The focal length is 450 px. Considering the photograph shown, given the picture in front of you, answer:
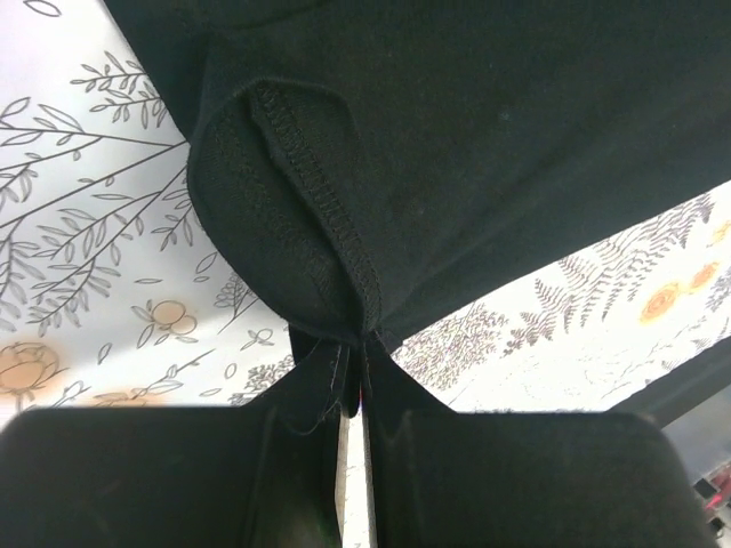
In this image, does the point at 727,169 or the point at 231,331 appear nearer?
the point at 231,331

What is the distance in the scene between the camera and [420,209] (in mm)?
155

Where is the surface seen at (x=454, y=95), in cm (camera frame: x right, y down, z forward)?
(3.0, -5.7, 13.9)

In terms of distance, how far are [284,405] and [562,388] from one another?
0.938 ft

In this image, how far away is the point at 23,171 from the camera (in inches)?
4.29

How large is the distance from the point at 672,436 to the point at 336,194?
57.0 cm

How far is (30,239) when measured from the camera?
4.63 inches

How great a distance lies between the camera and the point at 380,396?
0.084 meters

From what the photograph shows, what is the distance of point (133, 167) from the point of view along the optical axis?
119mm

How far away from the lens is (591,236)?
213 millimetres

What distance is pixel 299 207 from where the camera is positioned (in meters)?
0.129

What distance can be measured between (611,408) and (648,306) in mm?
121

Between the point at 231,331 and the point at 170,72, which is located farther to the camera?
the point at 231,331

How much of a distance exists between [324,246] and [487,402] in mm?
187

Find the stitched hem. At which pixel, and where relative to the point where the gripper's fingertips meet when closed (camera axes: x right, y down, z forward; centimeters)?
(326, 206), offset (-0.8, -3.9, -1.8)

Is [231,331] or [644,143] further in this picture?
[644,143]

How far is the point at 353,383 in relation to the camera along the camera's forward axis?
0.092 meters

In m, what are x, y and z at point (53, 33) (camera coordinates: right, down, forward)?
(-0.067, -0.054, 0.097)
